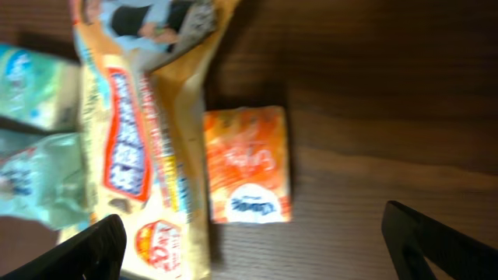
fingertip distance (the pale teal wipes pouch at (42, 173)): 15 centimeters.
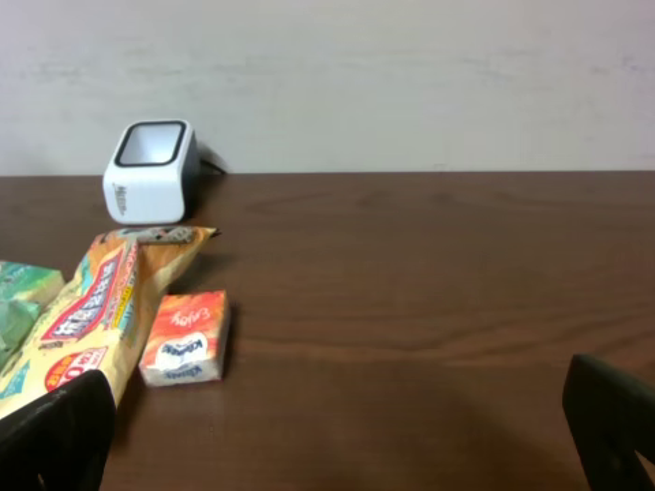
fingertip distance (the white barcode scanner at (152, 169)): 45 centimeters.
